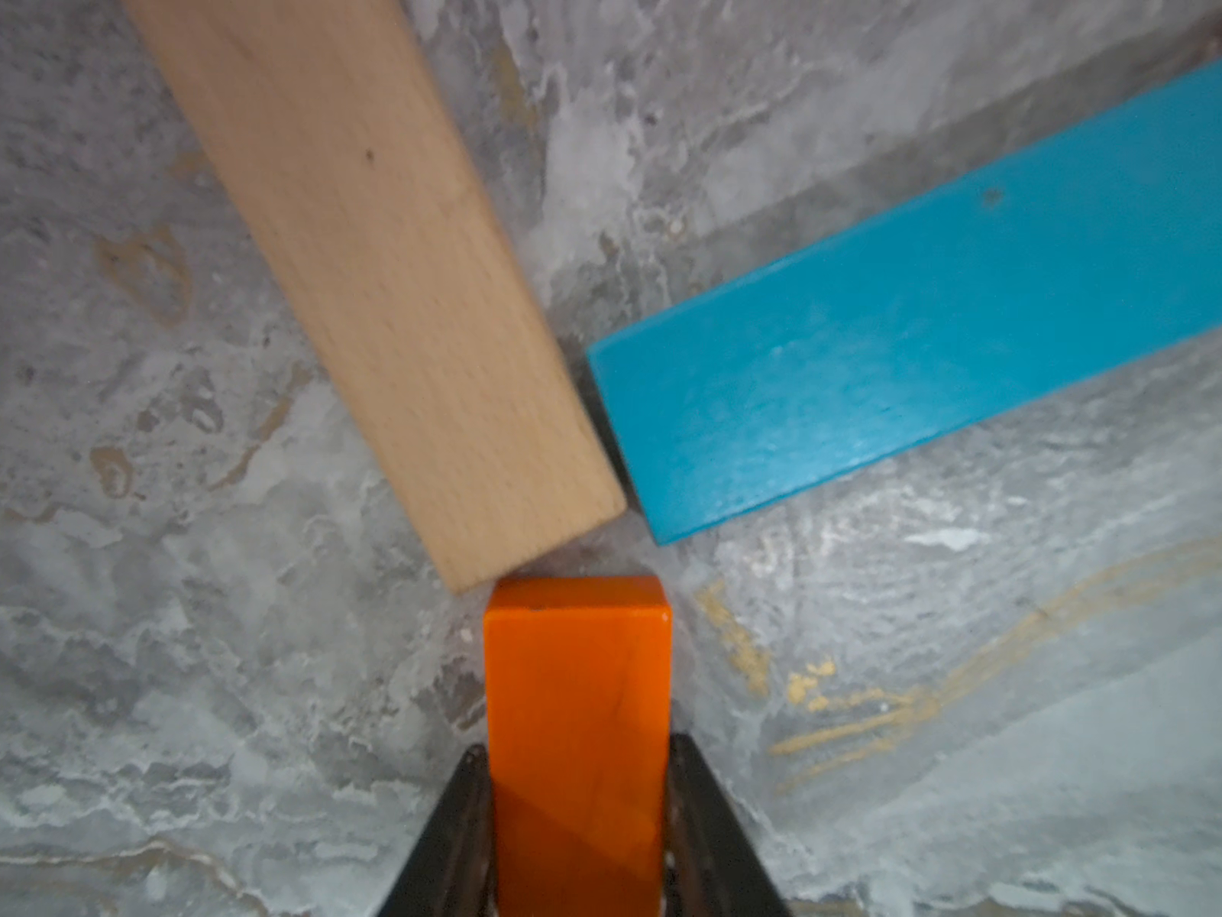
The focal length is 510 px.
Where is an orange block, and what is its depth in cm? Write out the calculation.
Pixel: (577, 638)
Opposite edges: (488, 746), (667, 746)
Apparent size = 667 - 488 = 179 px
Physical size ~ 2.8 cm
Depth = focal length * physical size / apparent size = 510 * 2.8 / 179 = 8.0 cm
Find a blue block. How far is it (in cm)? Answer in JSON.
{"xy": [1137, 231], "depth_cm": 6.3}
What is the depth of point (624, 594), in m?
0.08
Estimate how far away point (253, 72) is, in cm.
6.1
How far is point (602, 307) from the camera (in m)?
0.08
